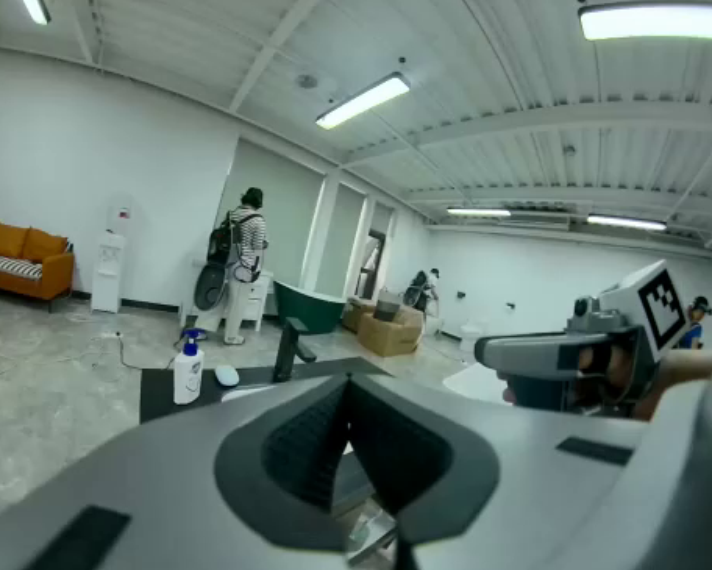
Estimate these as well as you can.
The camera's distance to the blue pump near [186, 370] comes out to 0.41 m.
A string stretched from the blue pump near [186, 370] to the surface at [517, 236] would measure 5.31 m.
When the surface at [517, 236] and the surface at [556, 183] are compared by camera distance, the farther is the surface at [517, 236].
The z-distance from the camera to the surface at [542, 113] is 1.42 m.
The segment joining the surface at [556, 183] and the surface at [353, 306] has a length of 3.55 m.
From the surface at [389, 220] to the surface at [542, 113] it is 3.60 m.
